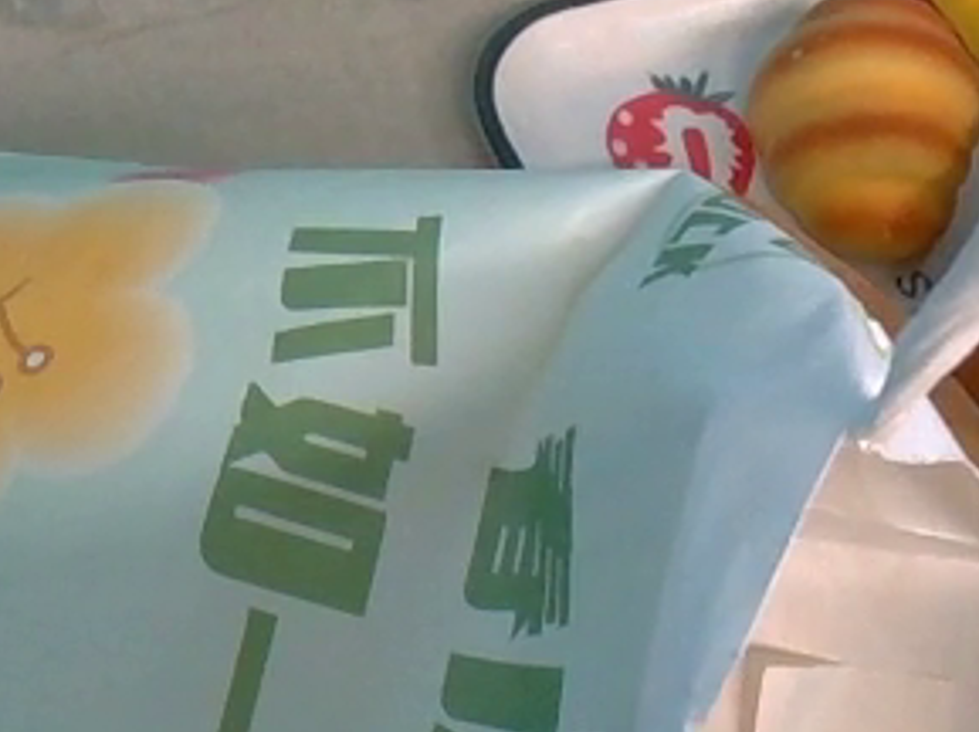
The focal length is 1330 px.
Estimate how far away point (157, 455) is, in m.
0.233
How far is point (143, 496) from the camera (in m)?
0.232
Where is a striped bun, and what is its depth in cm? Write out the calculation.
Position in the image: (865, 106)
Edge pixels: (789, 209), (957, 41)
Apparent span = sqrt((957 - 789)**2 + (209 - 41)**2) = 238 px
Actual span ~ 6.8 cm
Distance from the camera = focal length * actual span / apparent span = 1330 * 6.8 / 238 = 38.0 cm
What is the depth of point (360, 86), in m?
0.406
